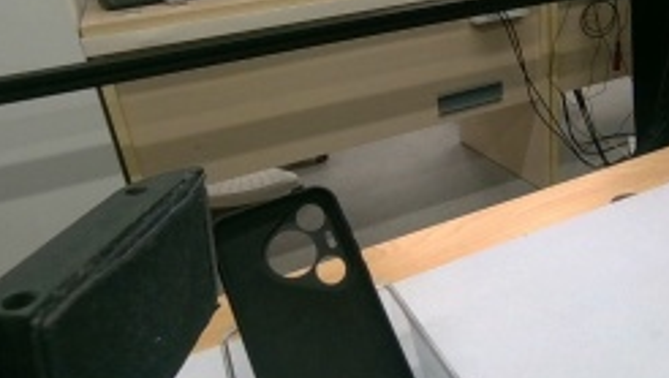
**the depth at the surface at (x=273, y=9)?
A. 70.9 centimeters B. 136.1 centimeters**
B

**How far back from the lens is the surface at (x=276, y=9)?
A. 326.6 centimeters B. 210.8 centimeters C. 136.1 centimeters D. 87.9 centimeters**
C

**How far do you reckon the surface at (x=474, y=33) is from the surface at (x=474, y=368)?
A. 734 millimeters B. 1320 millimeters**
B

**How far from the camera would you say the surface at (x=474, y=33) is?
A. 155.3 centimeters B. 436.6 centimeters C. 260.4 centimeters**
A

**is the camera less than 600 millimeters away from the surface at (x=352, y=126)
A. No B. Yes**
A

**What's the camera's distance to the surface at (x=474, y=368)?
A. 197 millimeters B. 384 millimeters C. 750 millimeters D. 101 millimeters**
B

